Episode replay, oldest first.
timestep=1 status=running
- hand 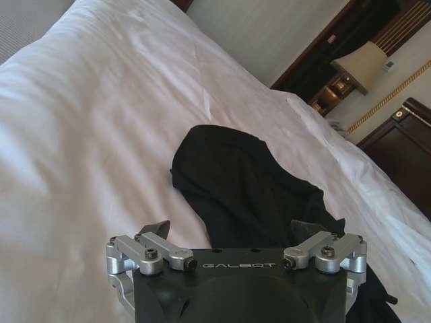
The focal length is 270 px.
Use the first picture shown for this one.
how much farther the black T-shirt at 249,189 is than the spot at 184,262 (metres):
0.26
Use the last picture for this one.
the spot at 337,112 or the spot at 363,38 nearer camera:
spot at 337,112
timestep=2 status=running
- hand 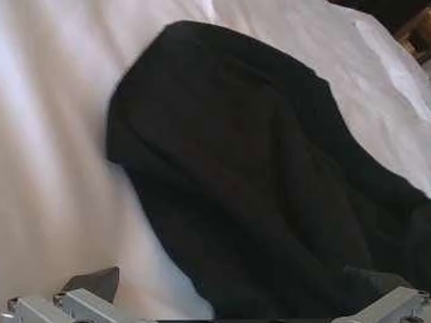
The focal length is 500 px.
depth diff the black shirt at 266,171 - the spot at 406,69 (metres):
-1.08
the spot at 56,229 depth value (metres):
0.18
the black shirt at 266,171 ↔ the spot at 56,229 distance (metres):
0.15
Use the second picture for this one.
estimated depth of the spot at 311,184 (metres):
0.30
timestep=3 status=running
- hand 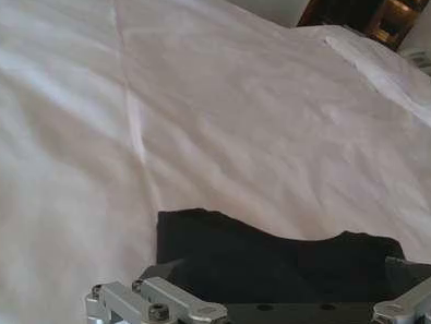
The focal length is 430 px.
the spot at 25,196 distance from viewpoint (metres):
0.32
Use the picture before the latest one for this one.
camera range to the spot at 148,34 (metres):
0.33
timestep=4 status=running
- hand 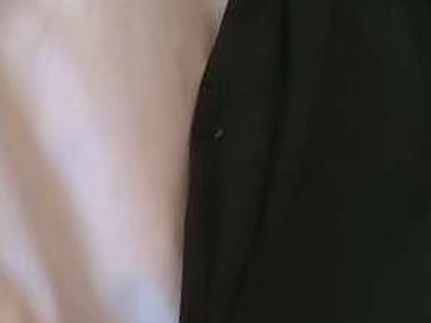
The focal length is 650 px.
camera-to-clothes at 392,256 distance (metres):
0.35
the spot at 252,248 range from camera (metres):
0.27
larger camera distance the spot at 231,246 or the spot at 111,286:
spot at 231,246
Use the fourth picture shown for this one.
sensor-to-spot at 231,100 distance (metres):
0.29
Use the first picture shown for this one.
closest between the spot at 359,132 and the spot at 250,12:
spot at 359,132
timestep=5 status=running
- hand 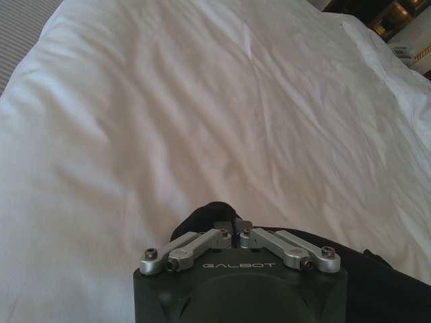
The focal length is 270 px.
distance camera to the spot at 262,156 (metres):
0.37
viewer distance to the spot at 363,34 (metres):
1.40
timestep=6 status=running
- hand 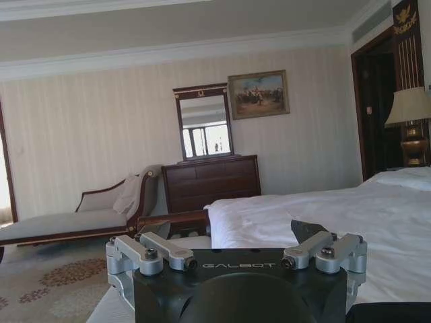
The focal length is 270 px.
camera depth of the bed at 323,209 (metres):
1.19
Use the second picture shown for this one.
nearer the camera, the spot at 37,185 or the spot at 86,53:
spot at 37,185
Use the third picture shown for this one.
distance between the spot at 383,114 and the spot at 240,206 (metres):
0.64
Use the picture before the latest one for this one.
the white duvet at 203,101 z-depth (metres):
0.37
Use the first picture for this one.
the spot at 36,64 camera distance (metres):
0.32
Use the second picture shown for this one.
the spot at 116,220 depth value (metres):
0.21
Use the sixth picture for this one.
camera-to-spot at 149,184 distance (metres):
3.03
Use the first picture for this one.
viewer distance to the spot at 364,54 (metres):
2.22
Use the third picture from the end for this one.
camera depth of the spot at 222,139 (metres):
0.28
